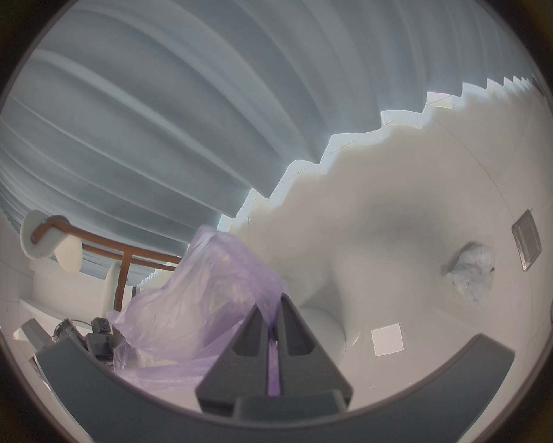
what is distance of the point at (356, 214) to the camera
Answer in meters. The camera is 0.35 m from the point at (356, 214).
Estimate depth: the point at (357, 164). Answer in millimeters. 388 mm.
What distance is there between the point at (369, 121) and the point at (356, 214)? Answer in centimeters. 26 cm or so.
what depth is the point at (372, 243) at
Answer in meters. It's 0.30 m away.
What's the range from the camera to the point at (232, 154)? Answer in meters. Looks like 0.37 m.
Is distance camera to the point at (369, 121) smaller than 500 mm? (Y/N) Y
